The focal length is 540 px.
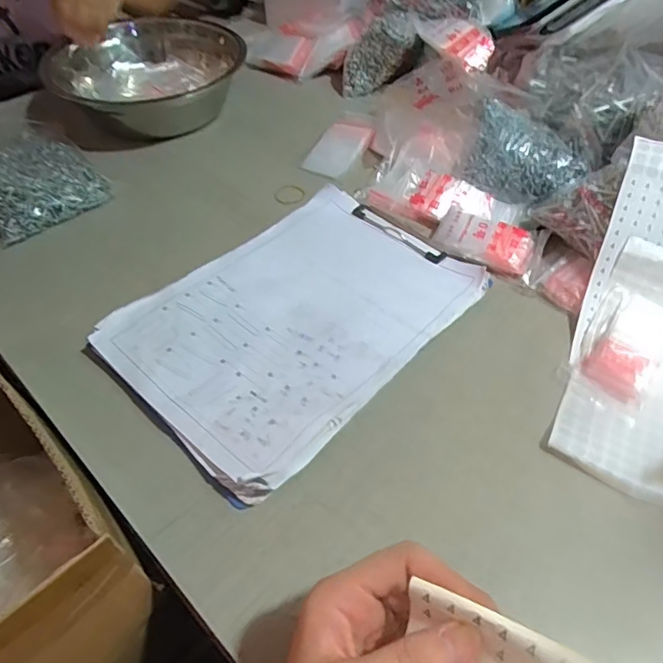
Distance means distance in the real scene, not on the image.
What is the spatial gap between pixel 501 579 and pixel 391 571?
0.117 metres

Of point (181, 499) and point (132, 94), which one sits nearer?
point (181, 499)

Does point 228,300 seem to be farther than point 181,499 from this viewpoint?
Yes

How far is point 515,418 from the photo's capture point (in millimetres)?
417

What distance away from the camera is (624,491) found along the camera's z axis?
371mm

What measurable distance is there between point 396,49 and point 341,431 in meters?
0.531

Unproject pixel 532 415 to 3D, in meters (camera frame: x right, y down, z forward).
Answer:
(0.158, 0.066, 0.419)

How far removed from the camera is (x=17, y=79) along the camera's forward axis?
0.830 metres

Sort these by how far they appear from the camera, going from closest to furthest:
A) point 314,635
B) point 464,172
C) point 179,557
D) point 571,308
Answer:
point 314,635 < point 179,557 < point 571,308 < point 464,172

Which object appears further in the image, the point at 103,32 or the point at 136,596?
the point at 103,32

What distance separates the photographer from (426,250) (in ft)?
1.709

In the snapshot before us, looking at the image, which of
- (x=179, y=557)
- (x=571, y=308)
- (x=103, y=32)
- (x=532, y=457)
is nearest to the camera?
(x=179, y=557)

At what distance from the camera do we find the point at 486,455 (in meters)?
0.400

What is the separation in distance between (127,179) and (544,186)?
45.5cm

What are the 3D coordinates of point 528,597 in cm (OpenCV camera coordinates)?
(12.3, 16.6, 33.3)

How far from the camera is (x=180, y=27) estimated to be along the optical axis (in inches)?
26.98

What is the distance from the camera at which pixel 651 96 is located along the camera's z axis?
0.535m

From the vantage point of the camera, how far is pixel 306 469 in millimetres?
385

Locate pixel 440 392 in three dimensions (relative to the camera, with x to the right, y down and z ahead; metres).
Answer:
(0.088, 0.049, 0.429)

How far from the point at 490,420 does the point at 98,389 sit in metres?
0.312

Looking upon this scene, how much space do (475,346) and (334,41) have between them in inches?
20.54

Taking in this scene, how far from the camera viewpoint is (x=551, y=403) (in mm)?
422

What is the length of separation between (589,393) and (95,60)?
27.25 inches
